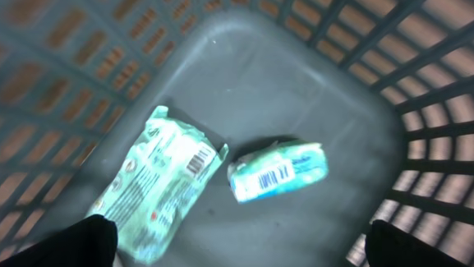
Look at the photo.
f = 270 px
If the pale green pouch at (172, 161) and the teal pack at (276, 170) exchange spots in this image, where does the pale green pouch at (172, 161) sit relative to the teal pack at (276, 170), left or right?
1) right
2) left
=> 1) right
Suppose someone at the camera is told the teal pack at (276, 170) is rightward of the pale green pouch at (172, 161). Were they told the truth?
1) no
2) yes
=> 2) yes
